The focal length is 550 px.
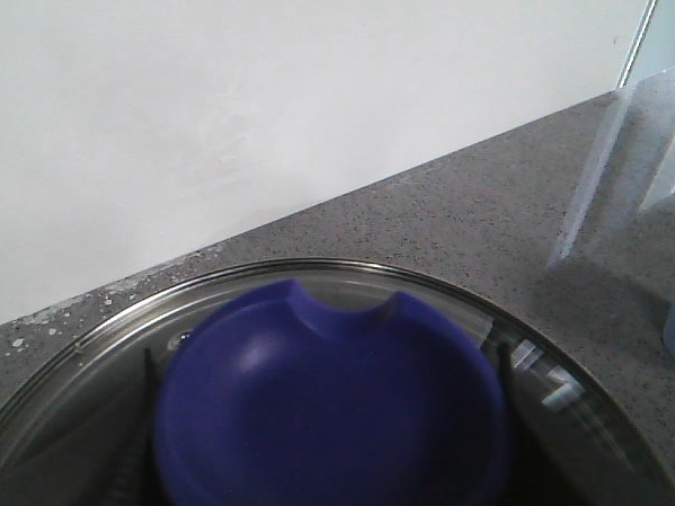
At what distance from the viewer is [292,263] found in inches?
7.81

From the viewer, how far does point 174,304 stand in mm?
177

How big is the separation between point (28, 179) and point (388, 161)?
0.288m

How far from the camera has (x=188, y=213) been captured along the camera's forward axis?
0.399 meters

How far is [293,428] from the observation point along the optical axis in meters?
0.090

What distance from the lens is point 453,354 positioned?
0.308 feet

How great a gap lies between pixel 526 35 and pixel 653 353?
30.5 centimetres

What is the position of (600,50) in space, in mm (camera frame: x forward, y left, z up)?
(595, -282, 218)

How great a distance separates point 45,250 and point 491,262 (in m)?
0.310

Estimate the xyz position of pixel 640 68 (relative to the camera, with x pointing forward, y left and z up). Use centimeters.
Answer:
(66.2, -36.2, 22.1)

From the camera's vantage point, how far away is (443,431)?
89 millimetres

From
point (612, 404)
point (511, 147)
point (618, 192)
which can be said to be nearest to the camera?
point (612, 404)

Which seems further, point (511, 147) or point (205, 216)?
point (511, 147)

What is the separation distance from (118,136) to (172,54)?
59mm

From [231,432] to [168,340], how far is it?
88mm

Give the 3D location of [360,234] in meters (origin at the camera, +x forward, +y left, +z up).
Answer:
(0.442, -0.018, 0.014)

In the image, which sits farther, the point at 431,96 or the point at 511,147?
the point at 511,147

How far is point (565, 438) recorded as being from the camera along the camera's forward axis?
0.079 metres

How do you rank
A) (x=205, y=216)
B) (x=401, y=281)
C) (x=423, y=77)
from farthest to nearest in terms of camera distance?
(x=423, y=77)
(x=205, y=216)
(x=401, y=281)

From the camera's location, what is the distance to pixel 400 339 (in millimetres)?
97

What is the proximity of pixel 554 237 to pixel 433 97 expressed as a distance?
15.7 centimetres

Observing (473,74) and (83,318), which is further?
(473,74)

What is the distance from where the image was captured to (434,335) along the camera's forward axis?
0.096 m
